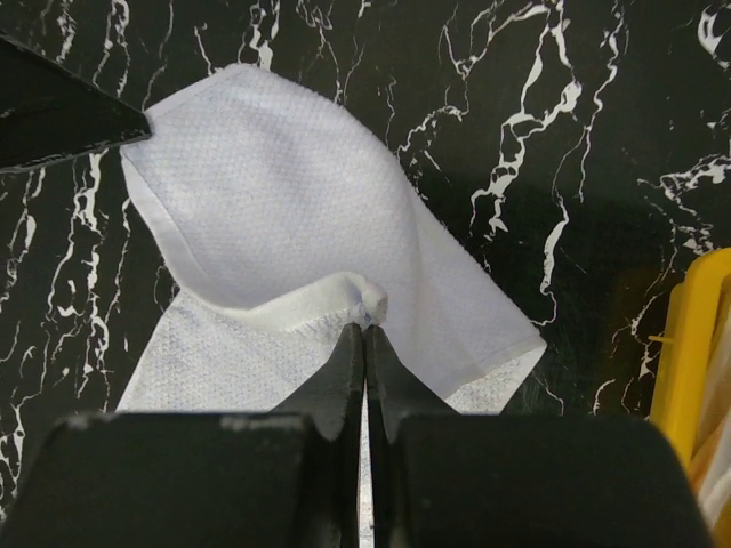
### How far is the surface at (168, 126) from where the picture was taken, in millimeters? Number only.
251

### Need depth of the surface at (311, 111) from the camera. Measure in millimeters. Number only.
260

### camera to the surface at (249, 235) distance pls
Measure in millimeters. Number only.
234

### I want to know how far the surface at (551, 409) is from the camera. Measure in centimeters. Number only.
28.1

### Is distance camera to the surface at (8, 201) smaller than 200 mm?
No

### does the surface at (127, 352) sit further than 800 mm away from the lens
No

